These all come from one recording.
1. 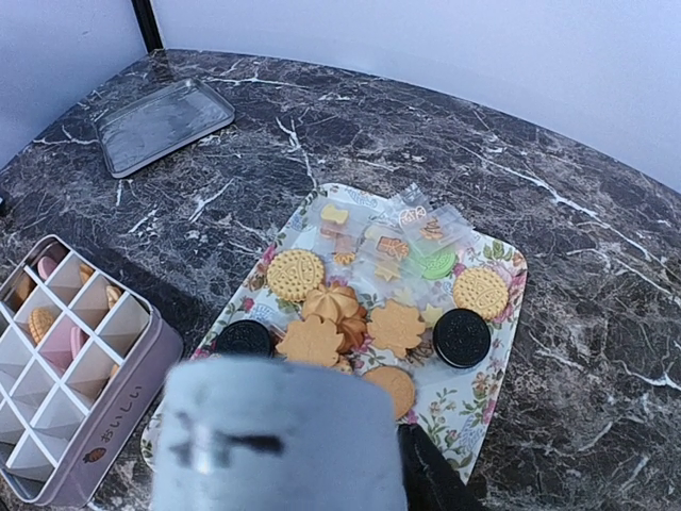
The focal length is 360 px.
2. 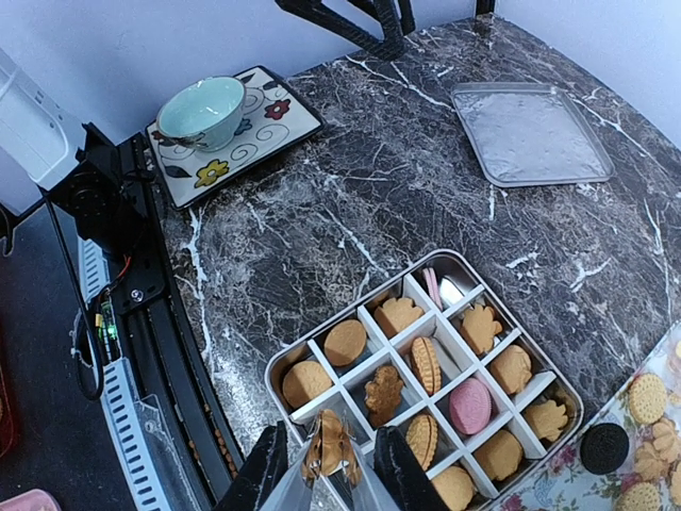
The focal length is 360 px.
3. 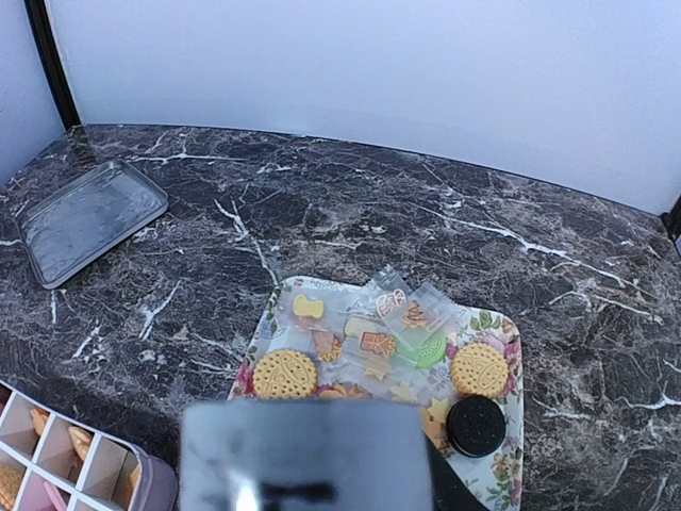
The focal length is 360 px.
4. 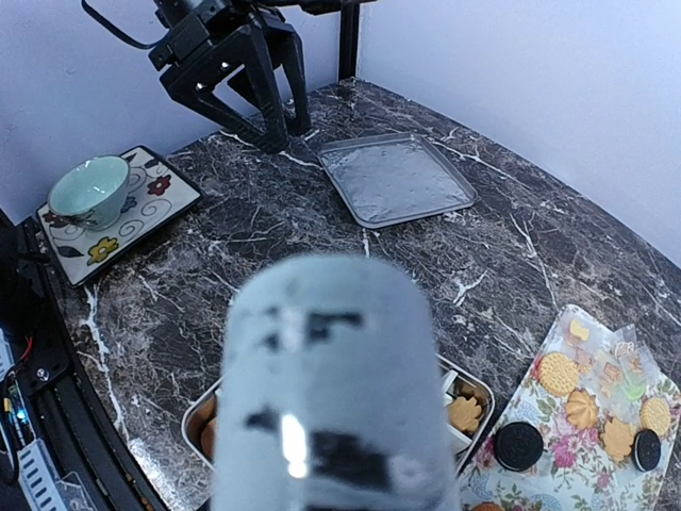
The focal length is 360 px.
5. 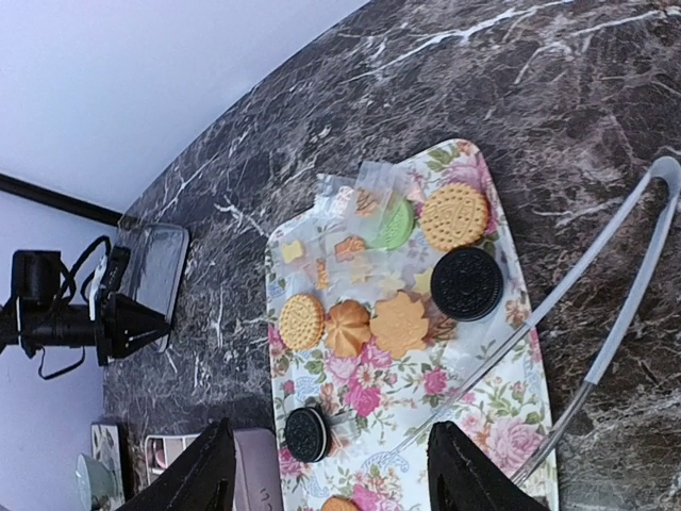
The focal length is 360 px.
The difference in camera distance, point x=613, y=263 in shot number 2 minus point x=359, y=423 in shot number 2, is 2.8 in.
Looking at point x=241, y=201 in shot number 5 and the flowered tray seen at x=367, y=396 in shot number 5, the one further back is point x=241, y=201 in shot number 5.
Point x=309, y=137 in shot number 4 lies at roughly 22.5 in from the camera.
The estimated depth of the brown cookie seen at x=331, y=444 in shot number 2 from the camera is 3.2 in.
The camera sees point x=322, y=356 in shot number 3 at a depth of 10.7 in.
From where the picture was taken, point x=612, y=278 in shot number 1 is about 11.6 in away.
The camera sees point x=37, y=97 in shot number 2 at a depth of 8.7 in.
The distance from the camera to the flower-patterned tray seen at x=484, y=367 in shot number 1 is 9.8 in.
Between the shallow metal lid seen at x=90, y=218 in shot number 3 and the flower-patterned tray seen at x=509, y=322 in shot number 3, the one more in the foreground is the flower-patterned tray.
